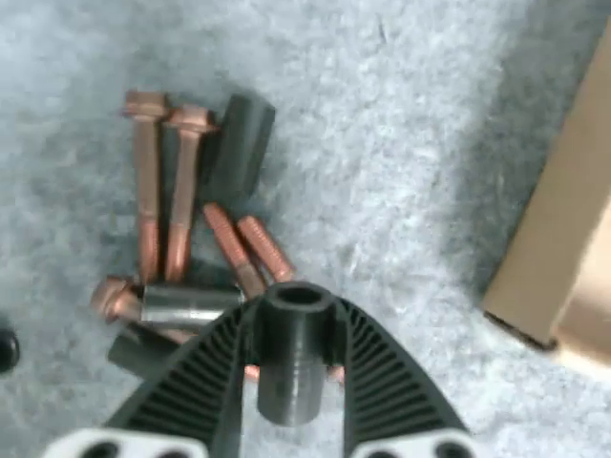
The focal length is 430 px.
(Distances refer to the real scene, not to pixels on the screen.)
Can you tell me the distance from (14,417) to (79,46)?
15.0cm

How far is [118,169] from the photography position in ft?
0.548

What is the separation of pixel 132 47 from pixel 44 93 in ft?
0.128

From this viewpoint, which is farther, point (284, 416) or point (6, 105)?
point (6, 105)

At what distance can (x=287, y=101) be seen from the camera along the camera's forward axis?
0.163 metres

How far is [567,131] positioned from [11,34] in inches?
8.30

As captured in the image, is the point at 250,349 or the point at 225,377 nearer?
the point at 225,377

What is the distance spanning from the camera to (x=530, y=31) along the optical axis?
15.7 centimetres

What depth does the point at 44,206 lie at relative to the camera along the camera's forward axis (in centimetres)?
16.9

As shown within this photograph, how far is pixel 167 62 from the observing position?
0.538 feet

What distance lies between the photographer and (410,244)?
0.534 feet

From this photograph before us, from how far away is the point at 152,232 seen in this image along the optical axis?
0.527ft

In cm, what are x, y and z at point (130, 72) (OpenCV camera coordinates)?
(-7.1, -6.0, 16.5)

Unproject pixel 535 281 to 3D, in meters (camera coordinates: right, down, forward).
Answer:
(0.066, 0.016, 0.130)

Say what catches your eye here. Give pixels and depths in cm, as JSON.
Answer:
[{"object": "upright black sleeve", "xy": [291, 358], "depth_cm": 11.5}]

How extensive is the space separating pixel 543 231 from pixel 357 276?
0.065 m

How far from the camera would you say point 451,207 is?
0.162m

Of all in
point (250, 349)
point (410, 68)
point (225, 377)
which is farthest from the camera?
point (410, 68)
